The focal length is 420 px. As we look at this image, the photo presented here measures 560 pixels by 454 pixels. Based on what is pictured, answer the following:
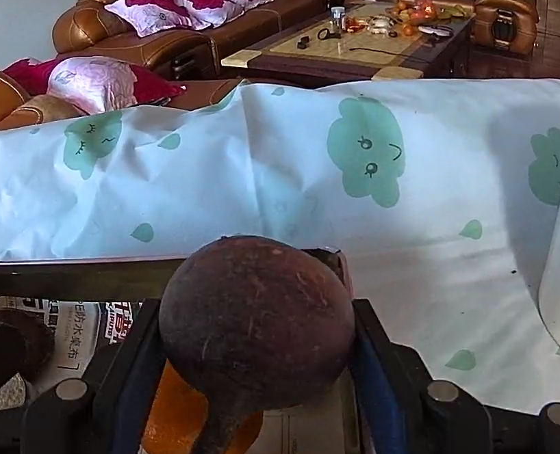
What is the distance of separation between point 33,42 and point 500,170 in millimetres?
2723

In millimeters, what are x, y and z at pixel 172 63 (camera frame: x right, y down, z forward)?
(-527, -808, 1928)

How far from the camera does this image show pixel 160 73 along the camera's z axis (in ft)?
6.18

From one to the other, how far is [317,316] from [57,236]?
0.702 ft

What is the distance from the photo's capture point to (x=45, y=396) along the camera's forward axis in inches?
2.80

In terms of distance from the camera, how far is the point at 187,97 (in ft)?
4.77

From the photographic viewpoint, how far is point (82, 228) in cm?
24.1

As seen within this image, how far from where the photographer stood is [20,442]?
2.28 inches

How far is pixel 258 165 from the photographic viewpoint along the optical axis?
0.769 ft

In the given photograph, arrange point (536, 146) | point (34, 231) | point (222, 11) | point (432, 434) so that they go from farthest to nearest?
point (222, 11) → point (34, 231) → point (536, 146) → point (432, 434)

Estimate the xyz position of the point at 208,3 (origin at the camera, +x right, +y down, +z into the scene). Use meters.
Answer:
(-0.437, -1.403, 2.353)

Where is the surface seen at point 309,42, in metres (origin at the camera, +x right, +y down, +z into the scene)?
(0.130, -0.770, 1.637)

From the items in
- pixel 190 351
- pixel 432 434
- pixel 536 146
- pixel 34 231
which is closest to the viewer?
pixel 432 434

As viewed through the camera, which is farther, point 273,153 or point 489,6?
point 489,6

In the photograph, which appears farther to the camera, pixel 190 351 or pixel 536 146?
pixel 536 146

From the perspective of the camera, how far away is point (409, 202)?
23.1cm

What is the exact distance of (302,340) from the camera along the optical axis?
90 mm

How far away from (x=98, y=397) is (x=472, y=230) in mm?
209

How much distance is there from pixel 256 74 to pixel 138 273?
1.44 m

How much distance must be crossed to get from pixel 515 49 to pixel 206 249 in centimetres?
327.6

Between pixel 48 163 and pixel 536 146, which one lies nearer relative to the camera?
pixel 536 146

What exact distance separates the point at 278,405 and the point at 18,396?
0.377 ft

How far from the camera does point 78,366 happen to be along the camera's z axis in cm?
18.3
